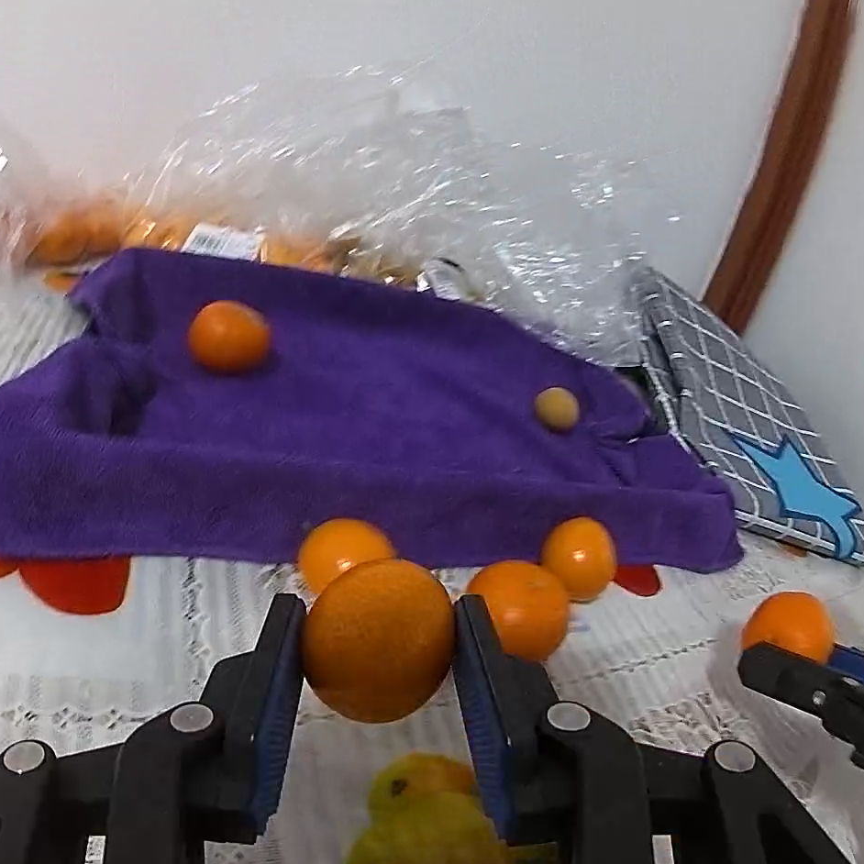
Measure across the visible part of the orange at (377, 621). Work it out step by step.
Real size ≈ 3.4 cm
Edges: (377, 559), (377, 722)
Apparent size = 722 - 559 = 163 px
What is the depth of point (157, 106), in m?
0.393
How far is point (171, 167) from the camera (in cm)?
37.8
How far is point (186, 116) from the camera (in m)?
0.405
